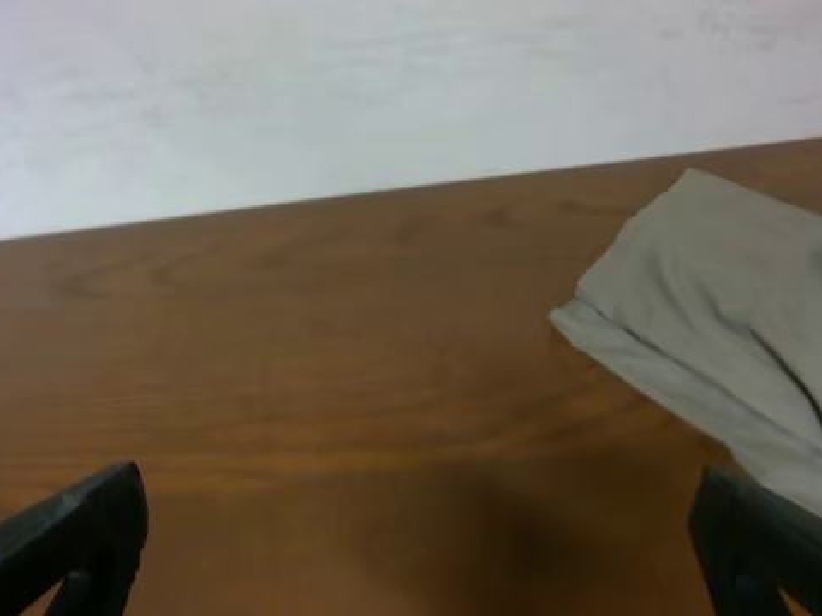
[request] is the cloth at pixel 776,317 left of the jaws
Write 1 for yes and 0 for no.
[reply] 0
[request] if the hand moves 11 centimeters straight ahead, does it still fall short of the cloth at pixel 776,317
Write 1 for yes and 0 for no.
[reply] 1
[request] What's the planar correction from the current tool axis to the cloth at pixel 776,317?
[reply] 25.1 centimeters right, 9.7 centimeters down
